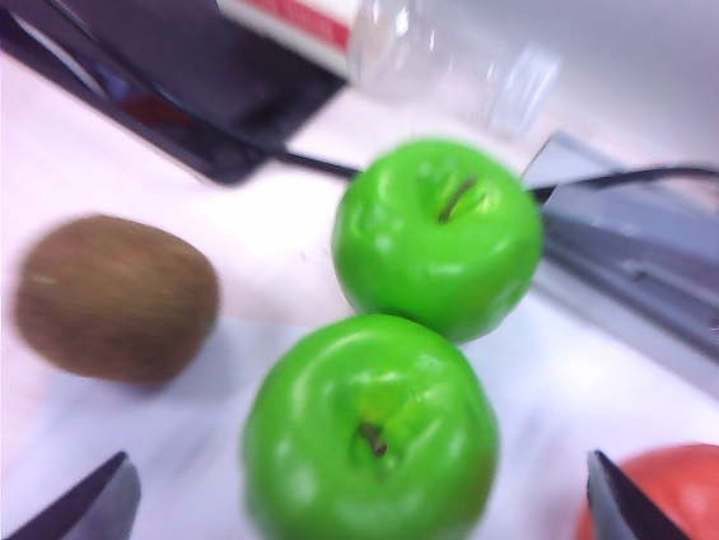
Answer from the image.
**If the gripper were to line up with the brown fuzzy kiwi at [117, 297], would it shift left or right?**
left

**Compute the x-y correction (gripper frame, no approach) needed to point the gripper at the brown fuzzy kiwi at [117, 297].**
left by 9.4 centimetres, down by 4.0 centimetres

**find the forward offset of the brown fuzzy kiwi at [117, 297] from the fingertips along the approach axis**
about 9.2 centimetres

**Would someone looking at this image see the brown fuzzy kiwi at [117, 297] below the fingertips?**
no

